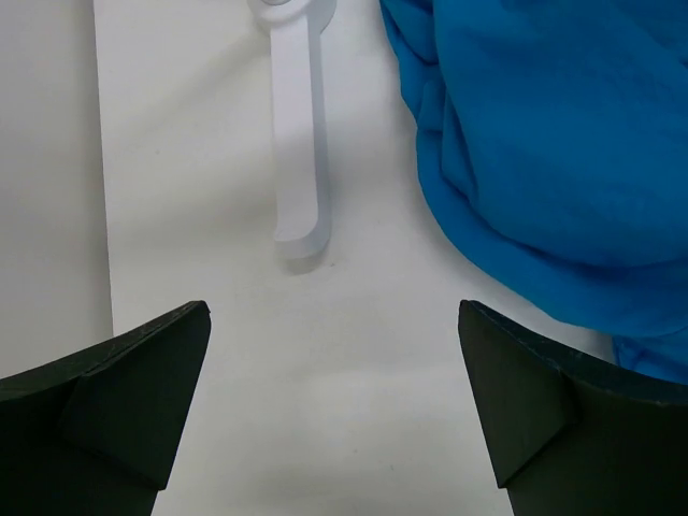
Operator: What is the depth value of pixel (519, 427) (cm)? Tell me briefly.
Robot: The depth of pixel (519, 427) is 10.1 centimeters.
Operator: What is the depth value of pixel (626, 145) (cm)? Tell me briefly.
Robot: The depth of pixel (626, 145) is 16.6 centimeters.
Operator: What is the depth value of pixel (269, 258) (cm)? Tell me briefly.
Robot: The depth of pixel (269, 258) is 28.5 centimeters.
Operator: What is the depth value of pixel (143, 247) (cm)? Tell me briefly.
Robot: The depth of pixel (143, 247) is 32.9 centimeters.
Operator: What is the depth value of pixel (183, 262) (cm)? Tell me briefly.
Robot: The depth of pixel (183, 262) is 31.2 centimeters.
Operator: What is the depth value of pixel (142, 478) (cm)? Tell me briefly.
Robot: The depth of pixel (142, 478) is 10.3 centimeters.
